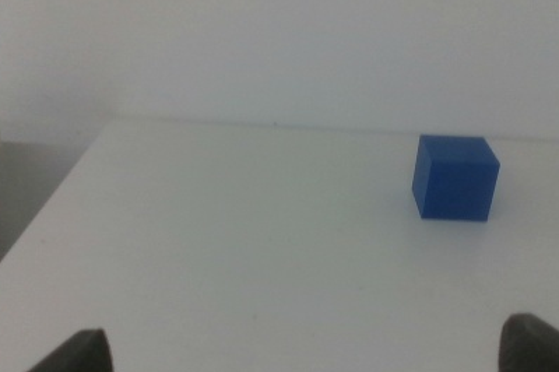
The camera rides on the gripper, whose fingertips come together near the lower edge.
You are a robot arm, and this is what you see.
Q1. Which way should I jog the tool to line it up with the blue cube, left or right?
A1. right

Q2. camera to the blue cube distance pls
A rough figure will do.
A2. 46 cm

